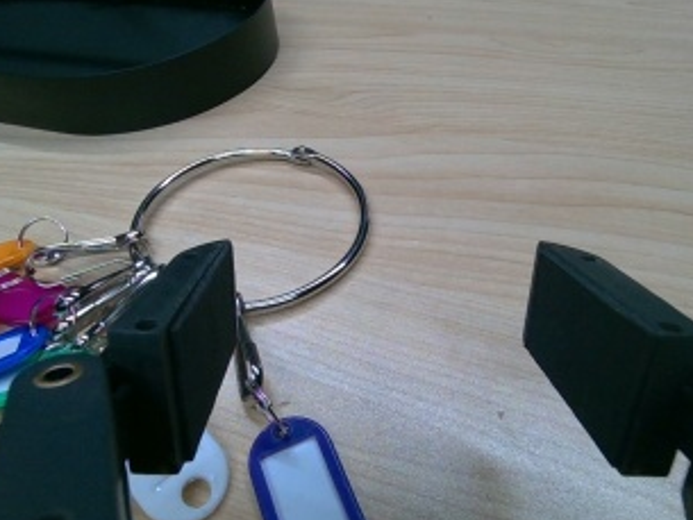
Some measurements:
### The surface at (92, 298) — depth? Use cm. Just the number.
15.2

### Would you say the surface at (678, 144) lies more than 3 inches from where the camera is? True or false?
True

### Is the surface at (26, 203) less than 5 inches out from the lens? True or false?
False

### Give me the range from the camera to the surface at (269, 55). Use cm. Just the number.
26.3

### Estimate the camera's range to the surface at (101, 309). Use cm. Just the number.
15.4

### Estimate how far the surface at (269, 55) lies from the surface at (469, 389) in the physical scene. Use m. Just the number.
0.207

